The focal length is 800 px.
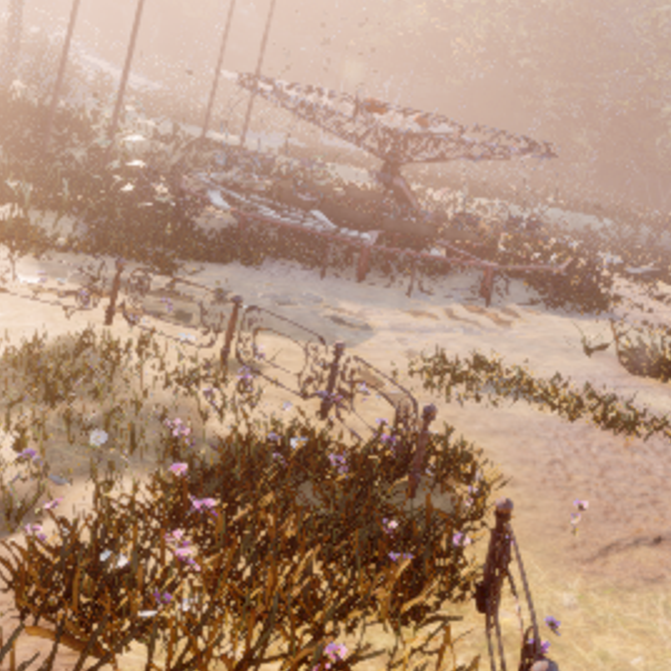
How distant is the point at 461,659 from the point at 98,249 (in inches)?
497

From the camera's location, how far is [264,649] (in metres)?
5.29

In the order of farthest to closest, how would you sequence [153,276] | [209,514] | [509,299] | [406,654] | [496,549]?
[509,299], [153,276], [209,514], [496,549], [406,654]

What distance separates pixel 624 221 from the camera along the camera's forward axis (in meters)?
45.6

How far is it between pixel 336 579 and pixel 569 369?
8.62 meters

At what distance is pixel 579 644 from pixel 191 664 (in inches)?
128

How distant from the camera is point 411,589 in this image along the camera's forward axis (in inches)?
266

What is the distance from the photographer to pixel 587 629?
694 centimetres

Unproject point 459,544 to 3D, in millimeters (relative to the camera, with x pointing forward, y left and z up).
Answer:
(7404, -1142, -1745)

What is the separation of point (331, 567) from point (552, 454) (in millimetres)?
4352

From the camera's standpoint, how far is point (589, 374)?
1448 cm

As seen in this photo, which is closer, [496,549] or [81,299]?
[496,549]

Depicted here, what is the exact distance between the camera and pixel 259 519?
732 centimetres

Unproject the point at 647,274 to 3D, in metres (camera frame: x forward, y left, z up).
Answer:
(29.97, -12.21, 2.26)

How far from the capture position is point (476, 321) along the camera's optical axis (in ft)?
57.3

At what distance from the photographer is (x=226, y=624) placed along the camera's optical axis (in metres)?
6.08

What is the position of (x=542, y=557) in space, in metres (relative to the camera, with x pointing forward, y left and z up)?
(8.00, -2.02, -2.05)

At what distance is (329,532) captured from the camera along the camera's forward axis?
24.1ft

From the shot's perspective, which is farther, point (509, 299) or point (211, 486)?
point (509, 299)

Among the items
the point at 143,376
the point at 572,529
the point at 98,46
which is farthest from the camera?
the point at 98,46

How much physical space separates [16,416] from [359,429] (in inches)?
145

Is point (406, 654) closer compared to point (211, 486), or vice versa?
point (406, 654)

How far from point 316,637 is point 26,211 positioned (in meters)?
14.9
